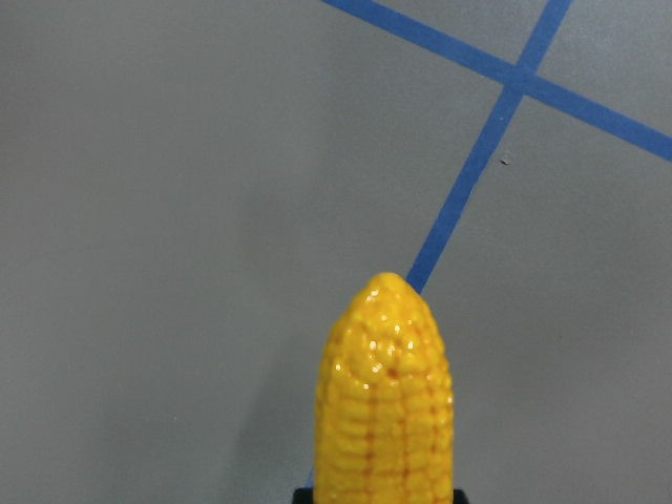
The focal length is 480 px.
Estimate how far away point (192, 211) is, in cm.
25.2
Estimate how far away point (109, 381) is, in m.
0.262
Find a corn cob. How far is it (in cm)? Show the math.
Location: (383, 408)
Endpoints: (317, 387), (450, 390)
Span in the image = sqrt((450 - 317)^2 + (390 - 387)^2) = 133 px
Real span ≈ 3.8 cm
Distance = focal length * real span / span in the image = 480 * 3.8 / 133 = 13.7 cm
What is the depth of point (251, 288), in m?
0.251
